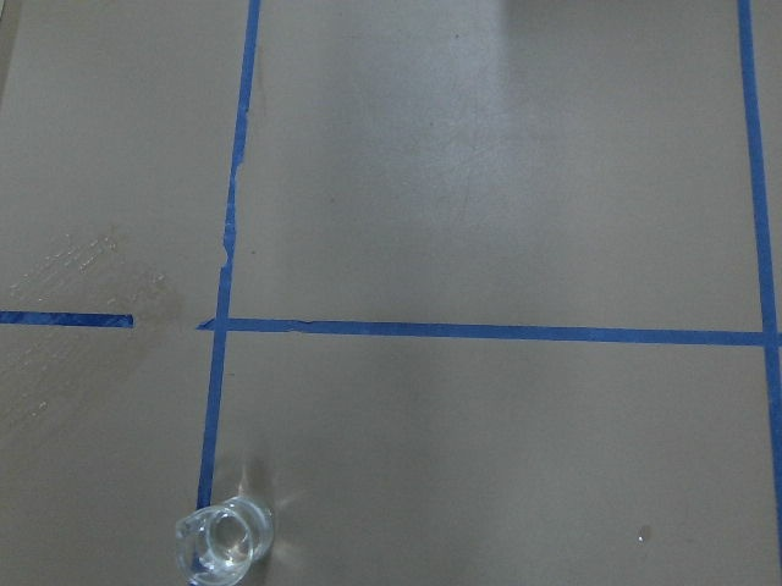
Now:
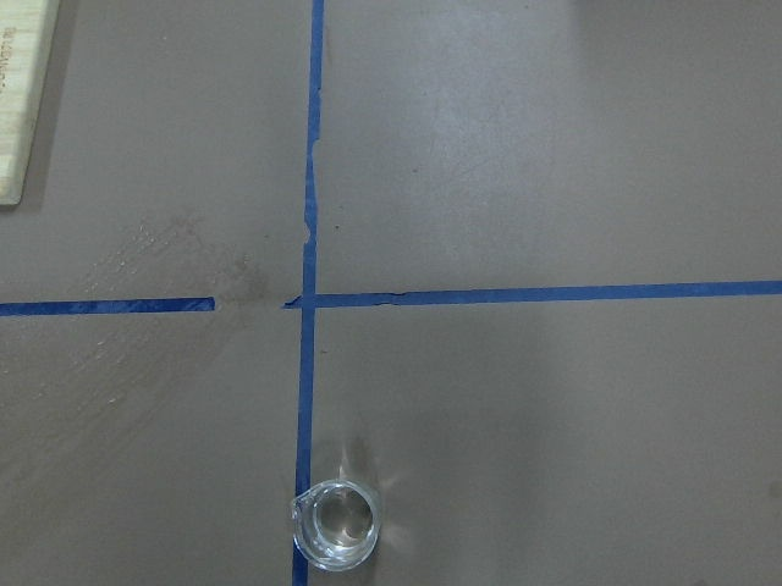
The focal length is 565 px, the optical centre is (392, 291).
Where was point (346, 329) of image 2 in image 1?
[254, 353]
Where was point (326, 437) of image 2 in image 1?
[228, 456]
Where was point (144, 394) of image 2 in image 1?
[63, 405]
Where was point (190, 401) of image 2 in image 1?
[104, 413]
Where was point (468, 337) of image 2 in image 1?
[369, 368]
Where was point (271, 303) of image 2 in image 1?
[186, 324]
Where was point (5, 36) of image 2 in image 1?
out of view
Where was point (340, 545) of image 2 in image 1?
[229, 560]
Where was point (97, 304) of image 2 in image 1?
[24, 315]
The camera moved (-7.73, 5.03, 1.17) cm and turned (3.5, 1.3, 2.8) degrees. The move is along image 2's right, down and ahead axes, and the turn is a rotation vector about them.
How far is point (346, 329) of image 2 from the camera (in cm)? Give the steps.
Same point in image 1: (254, 353)
Lens distortion: small
With the camera's turn undone = (254, 353) rotated by (-3.5, -1.3, -2.8) degrees = (243, 396)
Disparity in x = 243 - 346 = -103 px
Pixels from centre = 243 - 392 = -149 px
Depth = (focal length * move right - pixels from centre * move ahead) / disparity = (565 * (-7.73) - (-149) * 1.17) / (-103) = (-4367.45 - (-174.33)) / (-103) = -4193.12 / (-103) = 40.7 cm
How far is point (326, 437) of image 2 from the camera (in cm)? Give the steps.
Same point in image 1: (228, 456)
Lens distortion: small
With the camera's turn undone = (228, 456) rotated by (-3.5, -1.3, -2.8) degrees = (220, 504)
Disparity in x = 220 - 326 = -106 px
Pixels from centre = 220 - 392 = -172 px
Depth = (focal length * move right - pixels from centre * move ahead) / disparity = (565 * (-7.73) - (-172) * 1.17) / (-106) = (-4367.45 - (-201.24)) / (-106) = -4166.21 / (-106) = 39.3 cm
